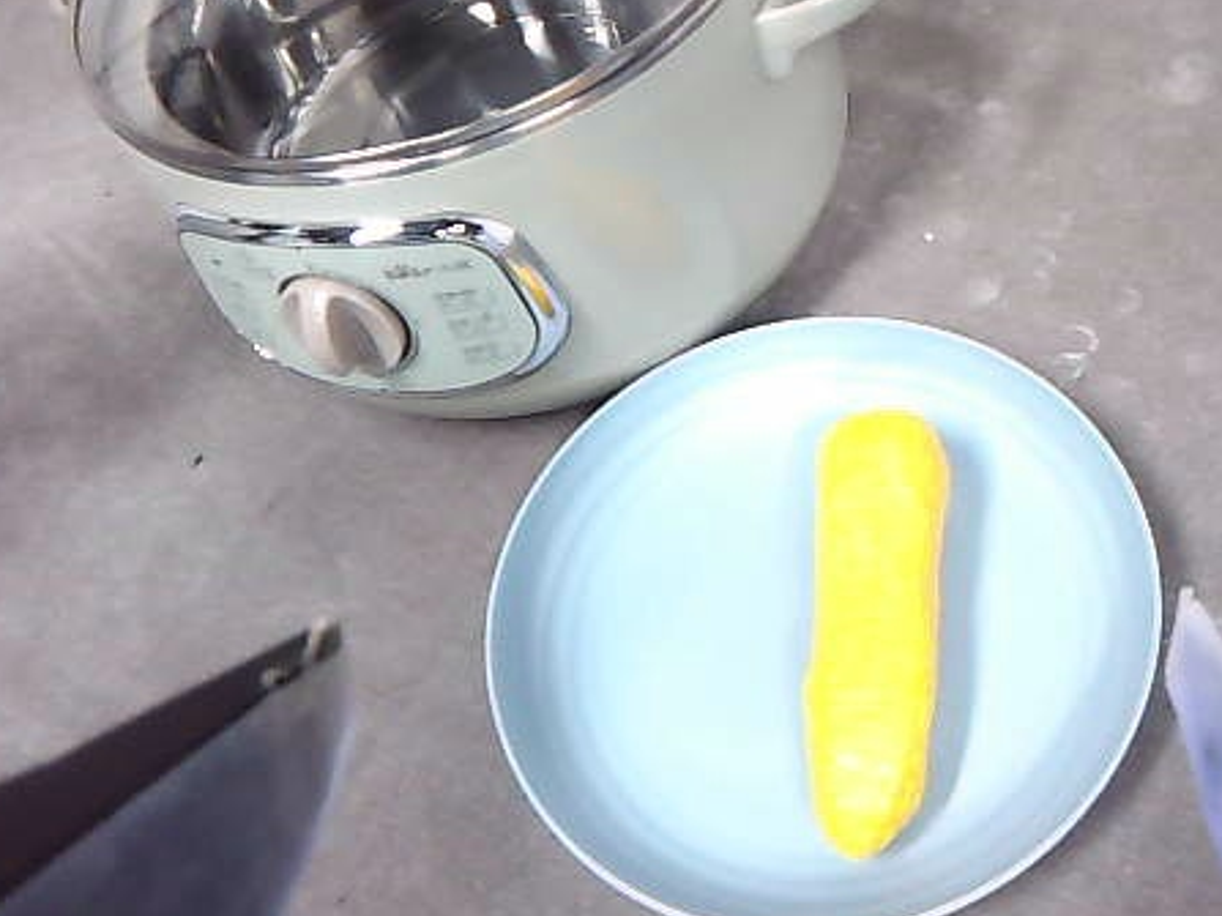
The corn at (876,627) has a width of 3 cm.
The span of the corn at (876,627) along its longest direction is 13 cm.
